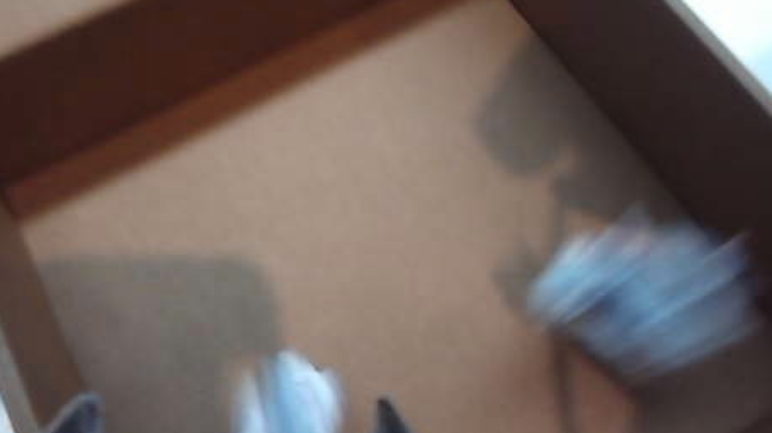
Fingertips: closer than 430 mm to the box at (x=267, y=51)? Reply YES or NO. YES
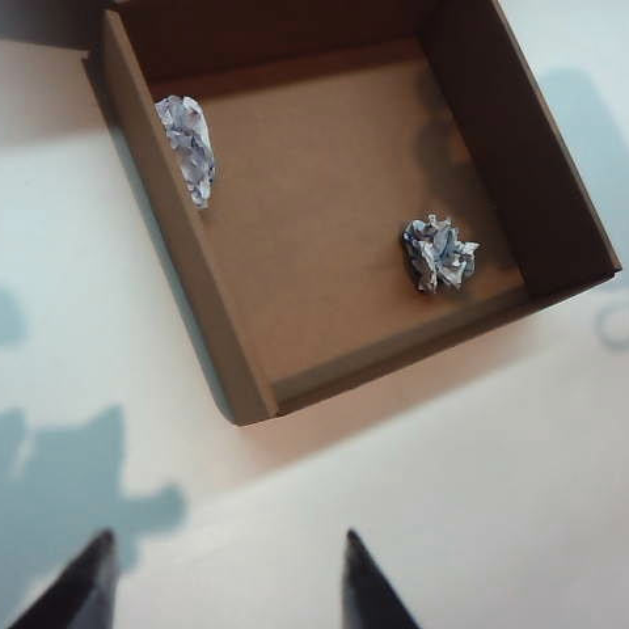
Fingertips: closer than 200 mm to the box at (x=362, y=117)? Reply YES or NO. NO
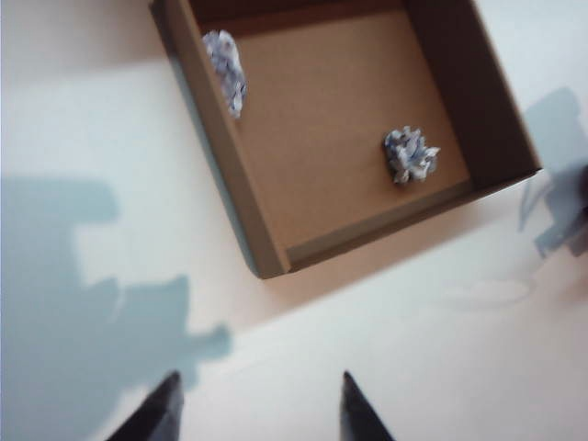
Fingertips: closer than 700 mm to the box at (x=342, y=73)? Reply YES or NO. YES
